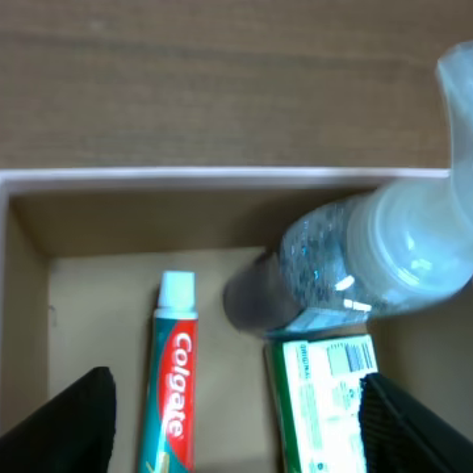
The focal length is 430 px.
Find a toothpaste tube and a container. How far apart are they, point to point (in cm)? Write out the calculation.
Toothpaste tube: pixel (168, 415), depth ≈ 19.5 cm
Container: pixel (90, 229), depth ≈ 19.2 cm
Offset in the image plane ≈ 9.2 cm
Depth offset = 19.5 - 19.2 = 0.3 cm
Total distance = √(offset in the image plane² + depth offset²) = √(9.2² + 0.3²) = 9.2 cm
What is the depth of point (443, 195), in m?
0.124
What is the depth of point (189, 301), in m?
0.213
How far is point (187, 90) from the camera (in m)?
0.283
